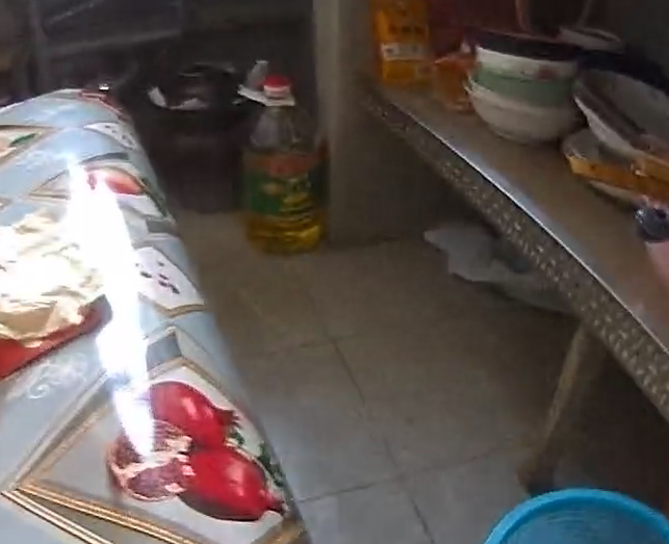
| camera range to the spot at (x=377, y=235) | 1289 mm |
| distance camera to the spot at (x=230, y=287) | 1166 mm |
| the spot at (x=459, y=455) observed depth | 858 mm |
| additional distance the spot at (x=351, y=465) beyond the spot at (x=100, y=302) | 505 mm |
